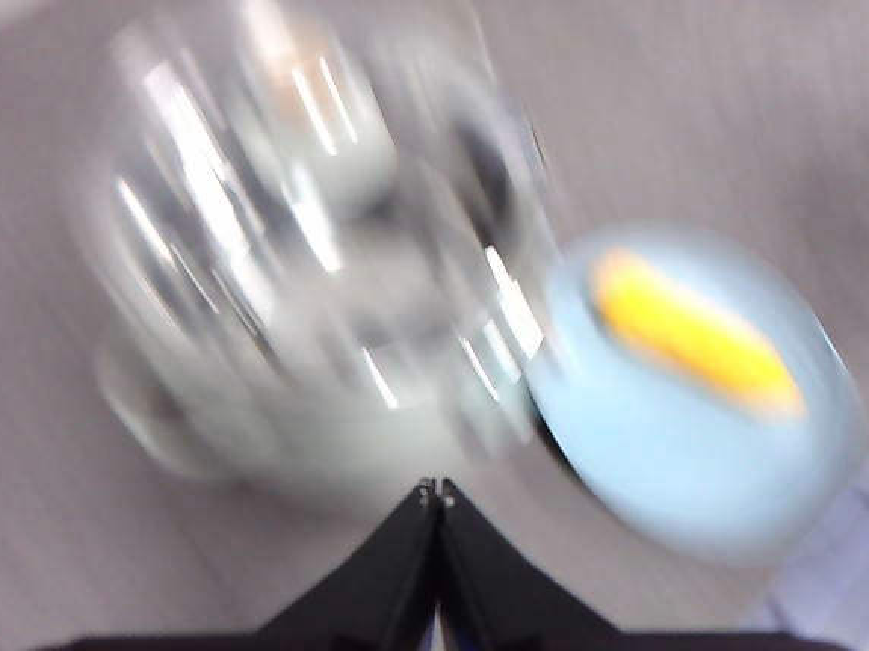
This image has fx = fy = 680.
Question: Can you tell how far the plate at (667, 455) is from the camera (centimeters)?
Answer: Approximately 43.5cm

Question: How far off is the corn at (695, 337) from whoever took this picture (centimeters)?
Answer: Approximately 45.2cm

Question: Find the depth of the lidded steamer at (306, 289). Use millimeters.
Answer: Approximately 477mm

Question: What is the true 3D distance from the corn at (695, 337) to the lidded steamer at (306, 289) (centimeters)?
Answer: Approximately 26.5cm

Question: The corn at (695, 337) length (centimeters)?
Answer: Approximately 16.0cm

